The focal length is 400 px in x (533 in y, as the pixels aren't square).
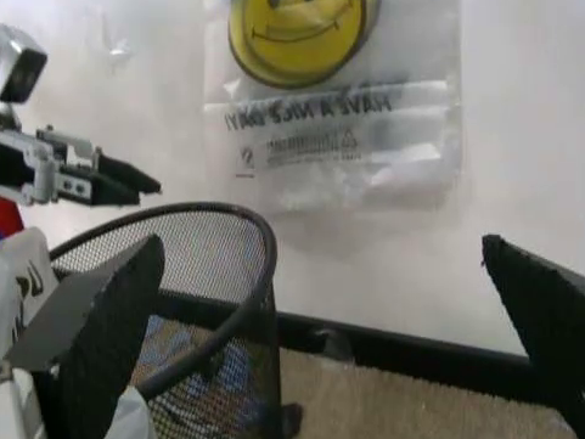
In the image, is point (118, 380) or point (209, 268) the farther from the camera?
point (209, 268)

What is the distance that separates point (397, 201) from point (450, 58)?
5.11 inches

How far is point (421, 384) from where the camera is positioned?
21.38 inches

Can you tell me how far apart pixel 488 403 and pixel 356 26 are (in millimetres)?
388

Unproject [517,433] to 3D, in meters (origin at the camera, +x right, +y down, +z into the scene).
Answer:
(0.271, 0.193, 0.467)

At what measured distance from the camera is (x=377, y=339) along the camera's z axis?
566mm

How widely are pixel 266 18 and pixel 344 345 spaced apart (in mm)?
358

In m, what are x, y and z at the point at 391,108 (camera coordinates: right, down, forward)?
(0.112, -0.093, 0.451)

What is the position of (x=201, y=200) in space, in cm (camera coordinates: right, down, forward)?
(-14.8, -2.3, 63.9)

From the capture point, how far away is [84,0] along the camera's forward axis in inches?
24.16

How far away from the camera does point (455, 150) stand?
0.443 metres

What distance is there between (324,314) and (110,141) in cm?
43.6

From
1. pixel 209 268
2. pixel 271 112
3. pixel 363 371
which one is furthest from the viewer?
pixel 363 371

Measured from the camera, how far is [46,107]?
73.4 cm

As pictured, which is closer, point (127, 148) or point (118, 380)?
point (118, 380)

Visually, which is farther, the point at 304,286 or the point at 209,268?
the point at 304,286

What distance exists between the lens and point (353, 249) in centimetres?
54.8

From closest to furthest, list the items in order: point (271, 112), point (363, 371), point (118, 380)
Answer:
1. point (118, 380)
2. point (271, 112)
3. point (363, 371)

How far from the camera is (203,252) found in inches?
15.65

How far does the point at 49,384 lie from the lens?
0.225 ft

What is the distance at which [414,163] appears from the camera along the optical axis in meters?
0.456

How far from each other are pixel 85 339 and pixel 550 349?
0.108 meters

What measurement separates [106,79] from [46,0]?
0.145m
